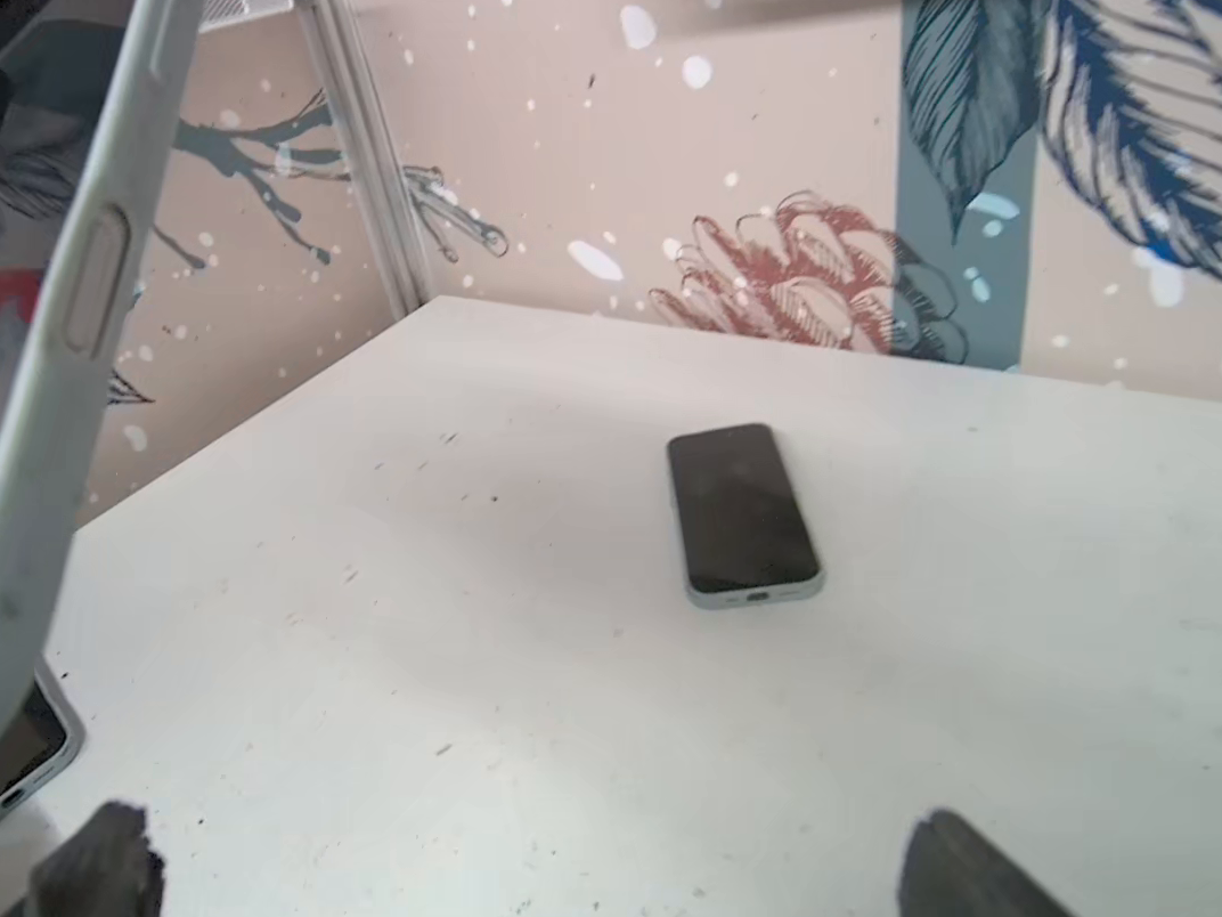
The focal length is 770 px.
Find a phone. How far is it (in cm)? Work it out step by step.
Position in the image: (744, 534)
Edges: (679, 525), (798, 507)
Apparent size = sqrt((798 - 679)^2 + (525 - 507)^2) = 120 px
Real size: about 7.0 cm
Depth = focal length * real size / apparent size = 770 * 7.0 / 120 = 44.9 cm
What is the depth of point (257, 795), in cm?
38.5
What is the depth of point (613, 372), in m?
0.658
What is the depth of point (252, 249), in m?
0.797
